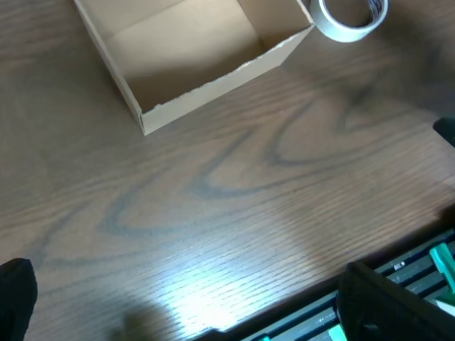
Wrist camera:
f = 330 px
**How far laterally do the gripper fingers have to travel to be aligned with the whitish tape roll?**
7.7 inches to the right.

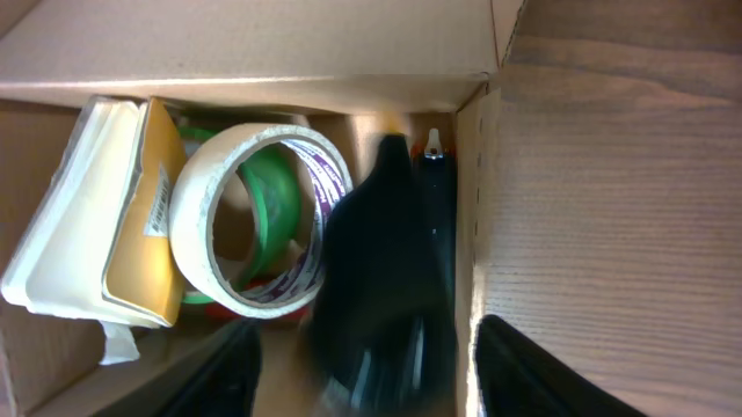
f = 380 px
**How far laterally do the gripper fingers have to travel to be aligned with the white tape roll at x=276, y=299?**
1.8 inches to the left.

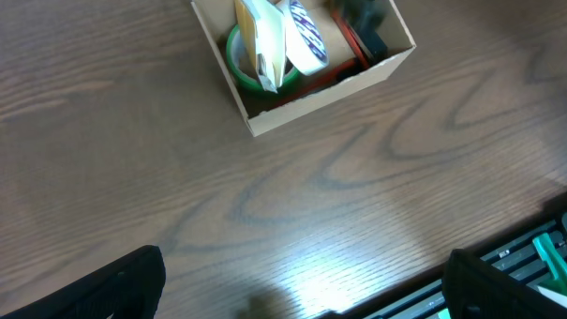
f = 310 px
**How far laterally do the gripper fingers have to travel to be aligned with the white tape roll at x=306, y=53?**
0.2 inches to the right.

